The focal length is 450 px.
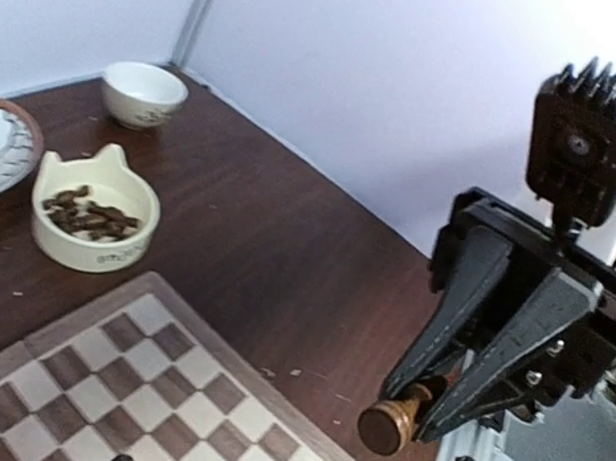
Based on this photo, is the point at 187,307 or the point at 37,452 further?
the point at 187,307

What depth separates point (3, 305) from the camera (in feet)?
1.033

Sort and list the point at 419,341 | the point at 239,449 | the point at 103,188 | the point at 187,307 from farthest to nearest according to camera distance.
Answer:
the point at 103,188 > the point at 187,307 > the point at 239,449 > the point at 419,341

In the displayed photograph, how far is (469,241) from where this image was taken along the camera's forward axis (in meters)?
0.173

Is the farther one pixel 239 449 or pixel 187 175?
pixel 187 175

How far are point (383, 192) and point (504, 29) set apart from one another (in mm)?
342

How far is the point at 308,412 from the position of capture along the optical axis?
0.395 meters

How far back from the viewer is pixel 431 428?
0.131 meters

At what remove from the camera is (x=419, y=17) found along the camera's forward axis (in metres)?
0.632

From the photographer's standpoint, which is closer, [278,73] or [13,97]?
[13,97]

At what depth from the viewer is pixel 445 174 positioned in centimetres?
70.8

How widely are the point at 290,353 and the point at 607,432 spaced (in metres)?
0.617

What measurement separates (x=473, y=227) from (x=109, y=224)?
1.157 feet

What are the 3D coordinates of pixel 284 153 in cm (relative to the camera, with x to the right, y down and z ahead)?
(-3.9, -12.8, 73.2)

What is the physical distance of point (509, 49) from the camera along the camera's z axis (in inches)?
23.22

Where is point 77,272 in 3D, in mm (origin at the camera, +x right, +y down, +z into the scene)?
(-216, 37, 379)

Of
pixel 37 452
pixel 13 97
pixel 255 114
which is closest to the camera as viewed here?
pixel 37 452

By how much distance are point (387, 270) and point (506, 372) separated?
0.489 metres

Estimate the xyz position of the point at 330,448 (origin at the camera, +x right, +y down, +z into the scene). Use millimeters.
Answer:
(20, 185, 349)

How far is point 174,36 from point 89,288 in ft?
1.959

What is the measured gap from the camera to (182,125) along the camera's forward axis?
649mm

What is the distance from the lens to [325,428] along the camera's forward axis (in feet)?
1.282

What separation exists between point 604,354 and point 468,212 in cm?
8.6
